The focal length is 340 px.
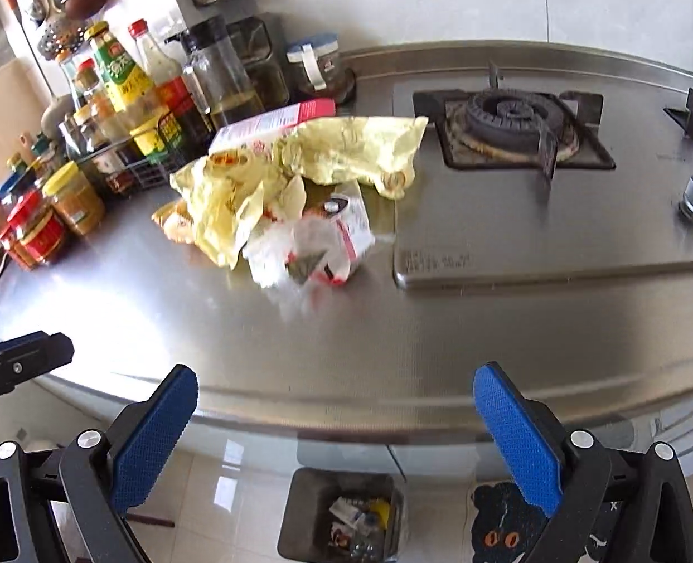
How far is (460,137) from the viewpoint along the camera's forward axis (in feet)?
1.108

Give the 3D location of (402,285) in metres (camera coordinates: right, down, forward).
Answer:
(0.039, 0.003, 0.241)

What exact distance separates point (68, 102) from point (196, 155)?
0.339m

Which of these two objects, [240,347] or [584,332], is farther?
[240,347]

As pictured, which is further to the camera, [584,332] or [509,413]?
[584,332]

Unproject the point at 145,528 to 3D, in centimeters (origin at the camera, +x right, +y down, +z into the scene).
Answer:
(-69.1, 87.8, 81.1)

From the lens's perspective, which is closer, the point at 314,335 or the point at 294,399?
the point at 294,399

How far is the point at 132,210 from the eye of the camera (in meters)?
0.428

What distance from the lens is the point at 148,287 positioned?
308 millimetres

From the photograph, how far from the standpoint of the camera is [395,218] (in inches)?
10.83

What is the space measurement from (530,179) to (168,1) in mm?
560

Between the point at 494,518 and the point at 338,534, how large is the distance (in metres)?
0.427

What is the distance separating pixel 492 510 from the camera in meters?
0.712

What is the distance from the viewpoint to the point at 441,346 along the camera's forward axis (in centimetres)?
20.9

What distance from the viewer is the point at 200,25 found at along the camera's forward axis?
1.029ft

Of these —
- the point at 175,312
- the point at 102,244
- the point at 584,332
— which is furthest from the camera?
the point at 102,244

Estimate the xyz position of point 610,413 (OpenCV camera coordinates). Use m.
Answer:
(0.163, 0.082, 0.153)

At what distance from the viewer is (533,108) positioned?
316 mm

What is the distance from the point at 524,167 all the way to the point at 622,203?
10.5 cm

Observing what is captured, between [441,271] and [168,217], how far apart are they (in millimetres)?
271

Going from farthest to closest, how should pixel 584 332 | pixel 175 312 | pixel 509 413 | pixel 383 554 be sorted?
pixel 383 554 > pixel 175 312 > pixel 584 332 > pixel 509 413

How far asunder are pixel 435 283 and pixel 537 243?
87 mm

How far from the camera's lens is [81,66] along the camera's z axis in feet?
1.077
